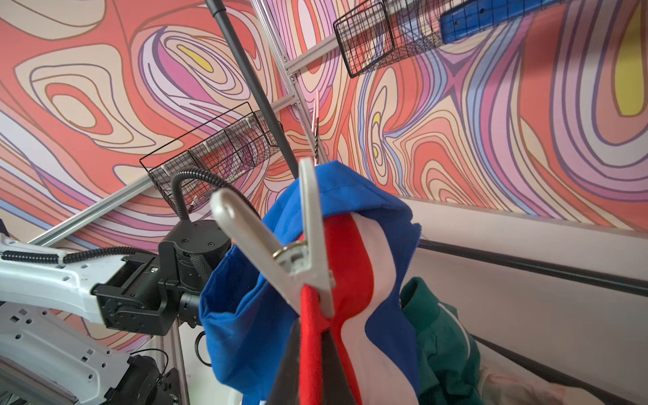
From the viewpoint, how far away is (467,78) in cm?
46.1

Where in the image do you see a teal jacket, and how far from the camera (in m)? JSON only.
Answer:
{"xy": [441, 336], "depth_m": 0.235}

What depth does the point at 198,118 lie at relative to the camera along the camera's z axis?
68.7 cm

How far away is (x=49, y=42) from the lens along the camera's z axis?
19.74 inches

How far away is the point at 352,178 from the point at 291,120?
31.23 inches

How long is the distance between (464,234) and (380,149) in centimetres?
33.8

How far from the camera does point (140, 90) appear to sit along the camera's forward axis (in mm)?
601

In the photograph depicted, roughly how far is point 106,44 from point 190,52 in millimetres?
187

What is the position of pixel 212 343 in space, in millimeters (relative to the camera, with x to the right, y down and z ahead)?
(-55, 72, 124)

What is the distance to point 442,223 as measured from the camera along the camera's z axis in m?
0.561

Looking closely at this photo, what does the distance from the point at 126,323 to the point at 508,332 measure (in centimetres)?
52.2

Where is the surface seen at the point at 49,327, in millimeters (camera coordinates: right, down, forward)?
(-392, 174, 336)

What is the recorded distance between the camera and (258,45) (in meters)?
0.755

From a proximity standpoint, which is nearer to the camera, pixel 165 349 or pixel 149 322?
pixel 149 322

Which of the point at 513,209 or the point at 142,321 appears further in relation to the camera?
the point at 513,209

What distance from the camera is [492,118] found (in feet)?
1.531

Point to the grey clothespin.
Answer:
[304, 267]

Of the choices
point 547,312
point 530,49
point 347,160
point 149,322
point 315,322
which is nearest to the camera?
point 315,322

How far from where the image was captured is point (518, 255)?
422mm
